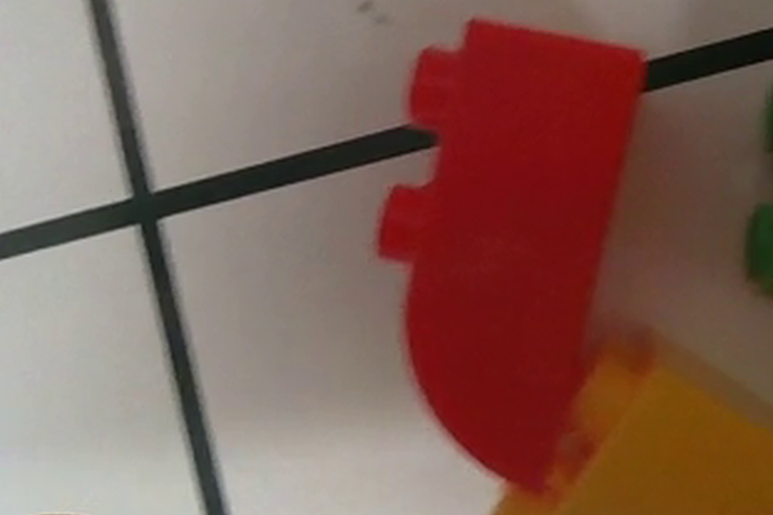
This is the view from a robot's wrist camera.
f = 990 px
If the red lego at [510, 242] were pushed directly away from the centre of the photo, which way would it move in the image, right or left? right
Which direction, right or left, would you tug the red lego at [510, 242] to get it farther from the middle of the image? right
